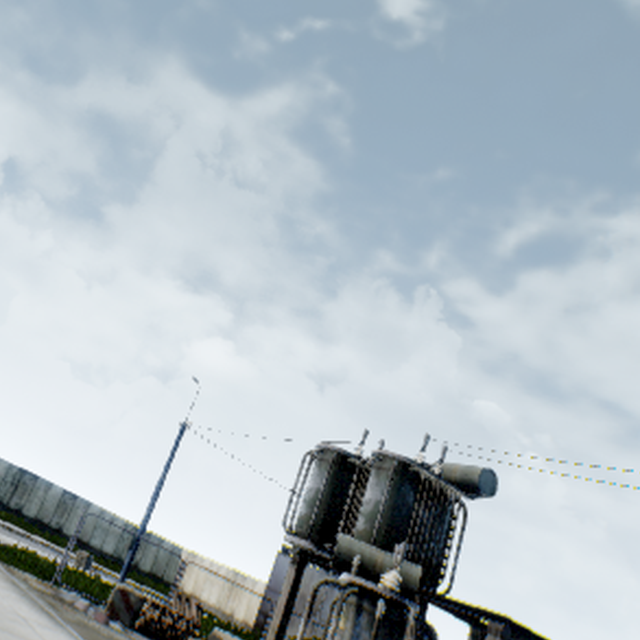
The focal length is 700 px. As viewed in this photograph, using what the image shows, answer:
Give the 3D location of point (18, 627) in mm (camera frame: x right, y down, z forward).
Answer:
(-4993, 4996, 11464)

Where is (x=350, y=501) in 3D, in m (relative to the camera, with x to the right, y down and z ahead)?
(0.54, 4.73, 20.34)

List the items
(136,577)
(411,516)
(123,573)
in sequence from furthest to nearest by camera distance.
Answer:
(136,577), (123,573), (411,516)

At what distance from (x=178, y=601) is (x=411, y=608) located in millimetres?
10471

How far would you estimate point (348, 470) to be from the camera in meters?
22.1

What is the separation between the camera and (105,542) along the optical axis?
185ft

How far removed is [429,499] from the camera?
20.6 metres

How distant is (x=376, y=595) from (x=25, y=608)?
22.0 feet

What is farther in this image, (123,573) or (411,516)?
(123,573)

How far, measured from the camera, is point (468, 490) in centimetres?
2172

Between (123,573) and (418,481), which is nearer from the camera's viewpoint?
(418,481)

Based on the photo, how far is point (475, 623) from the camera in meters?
19.1

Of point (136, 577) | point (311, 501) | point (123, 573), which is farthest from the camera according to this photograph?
point (136, 577)

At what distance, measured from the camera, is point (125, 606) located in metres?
19.5

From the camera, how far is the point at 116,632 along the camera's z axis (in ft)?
56.5

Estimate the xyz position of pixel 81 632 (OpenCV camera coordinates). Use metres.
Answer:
(-4.93, 6.25, 14.48)

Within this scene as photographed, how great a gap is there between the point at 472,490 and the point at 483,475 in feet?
1.71

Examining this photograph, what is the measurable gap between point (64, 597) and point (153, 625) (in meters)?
2.59

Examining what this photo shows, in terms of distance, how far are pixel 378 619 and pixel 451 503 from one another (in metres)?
8.40

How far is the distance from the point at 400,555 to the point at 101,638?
636 centimetres

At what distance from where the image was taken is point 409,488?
20.2m

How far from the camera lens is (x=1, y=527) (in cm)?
3822

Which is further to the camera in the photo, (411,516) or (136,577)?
(136,577)
